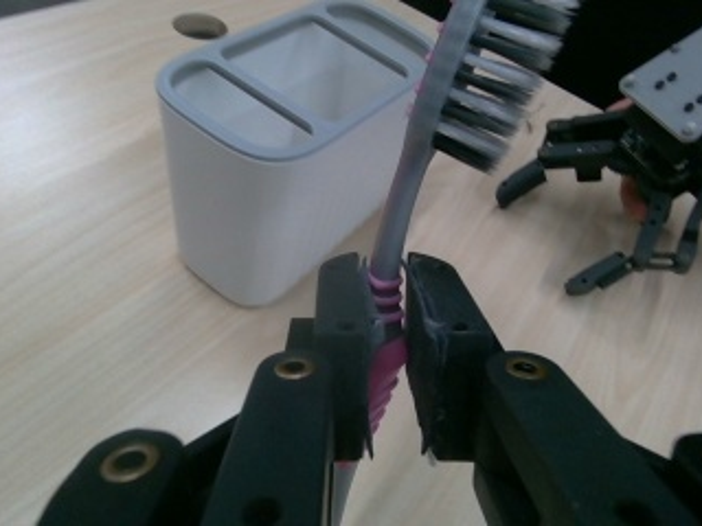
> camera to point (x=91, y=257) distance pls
Approximately 25.9 centimeters.
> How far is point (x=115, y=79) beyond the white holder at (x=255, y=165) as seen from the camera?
Approximately 18.1 centimeters.
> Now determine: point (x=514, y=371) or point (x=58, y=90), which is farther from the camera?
Point (x=58, y=90).
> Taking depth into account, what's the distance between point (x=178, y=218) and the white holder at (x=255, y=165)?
Approximately 7.9 centimeters.
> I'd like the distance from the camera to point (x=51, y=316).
Approximately 23.3 centimeters.
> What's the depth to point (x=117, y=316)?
Approximately 24.2 centimeters.
